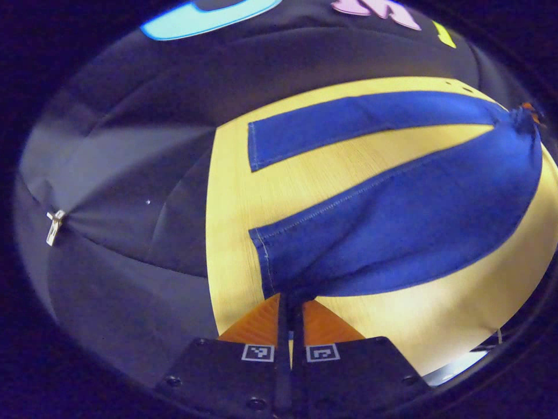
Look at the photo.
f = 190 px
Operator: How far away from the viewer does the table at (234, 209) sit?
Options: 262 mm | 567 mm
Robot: 262 mm
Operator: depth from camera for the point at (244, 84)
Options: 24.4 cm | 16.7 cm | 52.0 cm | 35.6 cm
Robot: 35.6 cm
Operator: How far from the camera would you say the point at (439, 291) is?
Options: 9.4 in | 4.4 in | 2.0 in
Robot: 4.4 in
